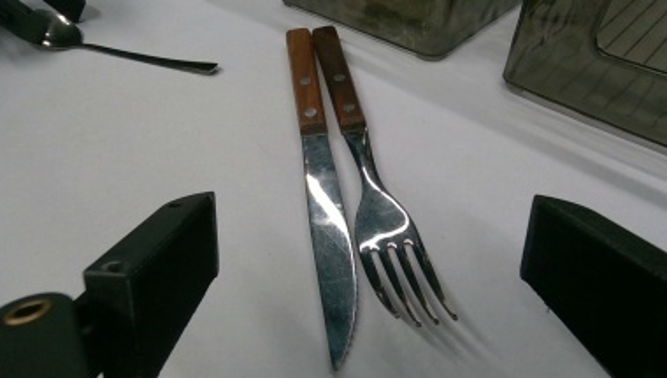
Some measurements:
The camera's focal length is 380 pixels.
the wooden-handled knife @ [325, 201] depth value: 15.9 centimeters
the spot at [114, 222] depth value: 16.7 centimeters
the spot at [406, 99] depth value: 20.2 centimeters
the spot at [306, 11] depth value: 28.2 centimeters
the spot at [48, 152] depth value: 20.5 centimeters
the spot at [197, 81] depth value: 23.5 centimeters
